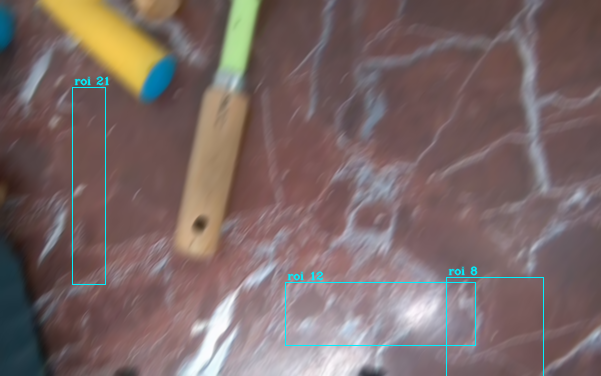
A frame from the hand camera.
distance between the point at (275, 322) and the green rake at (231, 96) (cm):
12
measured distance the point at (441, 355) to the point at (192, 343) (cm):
14
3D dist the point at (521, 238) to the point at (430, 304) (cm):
6
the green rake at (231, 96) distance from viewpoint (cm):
17
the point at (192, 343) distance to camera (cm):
19
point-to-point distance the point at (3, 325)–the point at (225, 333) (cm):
11
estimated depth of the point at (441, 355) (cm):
20
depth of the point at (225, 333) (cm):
19
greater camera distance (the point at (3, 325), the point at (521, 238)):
point at (521, 238)
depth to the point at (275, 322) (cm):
20
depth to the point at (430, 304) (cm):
20
